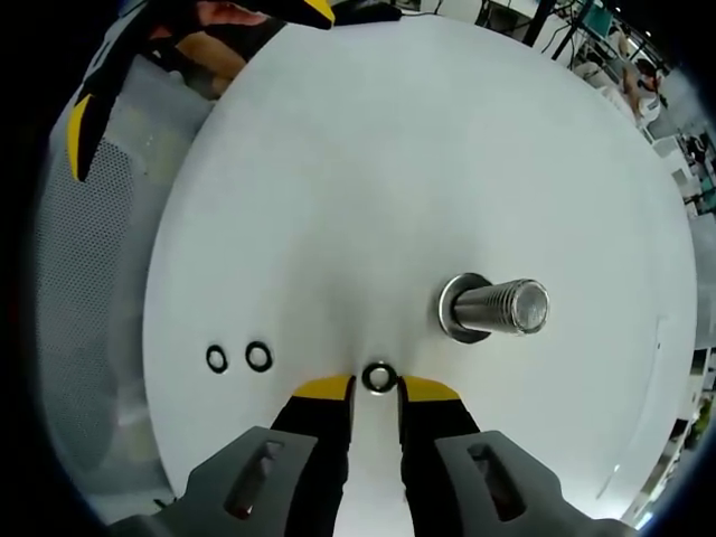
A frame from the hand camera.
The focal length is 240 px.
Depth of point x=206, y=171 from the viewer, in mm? about 146 millimeters
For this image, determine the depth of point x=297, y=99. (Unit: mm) about 154 millimeters
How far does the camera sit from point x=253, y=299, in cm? about 12.9 centimeters
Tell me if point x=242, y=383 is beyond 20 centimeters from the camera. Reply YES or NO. NO
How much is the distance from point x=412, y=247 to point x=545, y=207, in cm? about 11.3 centimeters
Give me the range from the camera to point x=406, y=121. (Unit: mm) about 147 millimeters
